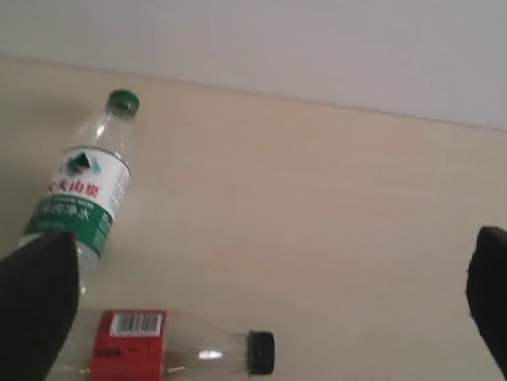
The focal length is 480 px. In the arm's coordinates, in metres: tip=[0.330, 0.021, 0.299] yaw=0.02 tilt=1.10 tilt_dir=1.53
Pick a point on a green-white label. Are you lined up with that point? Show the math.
Green-white label: at (81, 201)
Spot straight below the gripper: below the picture
Offset right in the picture ≈ -0.131 m
Offset up in the picture ≈ 0.172 m
Picture right, in the arm's axes = (cos(yaw), sin(yaw)) = (cos(0.02), sin(0.02)) = (1.000, 0.020)
Picture up, in the arm's axes = (-sin(yaw), cos(yaw)) = (-0.020, 1.000)
Move = offset right × picture right + offset up × picture up = -0.131 × (1.000, 0.020) + 0.172 × (-0.020, 1.000) = (-0.134, 0.169) m
New position = tip + move = (0.330, 0.021) + (-0.134, 0.169) = (0.196, 0.190) m
Distance to move = √((-0.134)² + 0.169²) = 0.216 m
Lined up (within 0.02 m)? 0.216 ≥ 0.02, so no
